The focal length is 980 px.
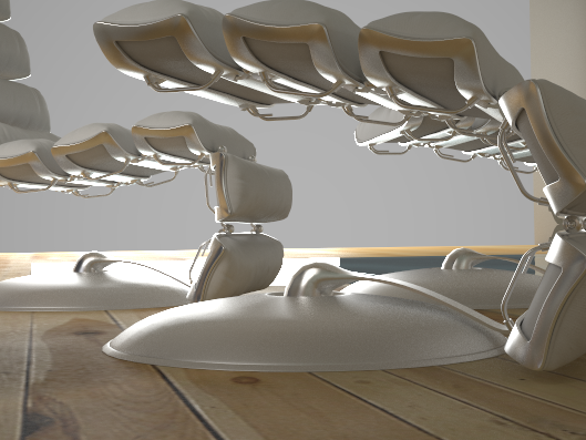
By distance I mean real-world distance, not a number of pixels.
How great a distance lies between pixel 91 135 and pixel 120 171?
12 centimetres

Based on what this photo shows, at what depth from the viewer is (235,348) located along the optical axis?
1108mm

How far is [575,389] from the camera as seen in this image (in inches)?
36.8

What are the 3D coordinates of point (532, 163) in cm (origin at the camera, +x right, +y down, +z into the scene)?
(58, -14, 240)

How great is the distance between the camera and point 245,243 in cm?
203

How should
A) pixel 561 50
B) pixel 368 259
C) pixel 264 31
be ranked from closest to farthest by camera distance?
pixel 264 31 < pixel 368 259 < pixel 561 50

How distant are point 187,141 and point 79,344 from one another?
0.62 m

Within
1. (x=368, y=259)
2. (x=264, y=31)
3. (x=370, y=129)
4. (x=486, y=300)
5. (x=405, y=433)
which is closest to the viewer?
(x=405, y=433)

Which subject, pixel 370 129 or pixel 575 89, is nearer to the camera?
pixel 370 129

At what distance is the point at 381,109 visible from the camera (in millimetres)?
2188

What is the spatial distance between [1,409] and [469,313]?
615 millimetres

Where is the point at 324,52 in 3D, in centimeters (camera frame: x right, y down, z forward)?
(3, -18, 106)

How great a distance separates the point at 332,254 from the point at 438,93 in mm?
4851

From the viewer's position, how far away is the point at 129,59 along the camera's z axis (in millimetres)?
1169

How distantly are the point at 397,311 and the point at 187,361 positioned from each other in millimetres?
271

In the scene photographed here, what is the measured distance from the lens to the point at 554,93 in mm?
966

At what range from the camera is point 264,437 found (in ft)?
2.41

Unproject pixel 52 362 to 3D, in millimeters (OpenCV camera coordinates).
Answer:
(-283, 168, 1158)

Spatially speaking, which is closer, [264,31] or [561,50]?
[264,31]

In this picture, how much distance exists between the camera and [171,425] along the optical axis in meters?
0.78

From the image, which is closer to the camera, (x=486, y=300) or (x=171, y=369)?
(x=171, y=369)

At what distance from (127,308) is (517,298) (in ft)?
2.49

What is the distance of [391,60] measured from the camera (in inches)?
41.0
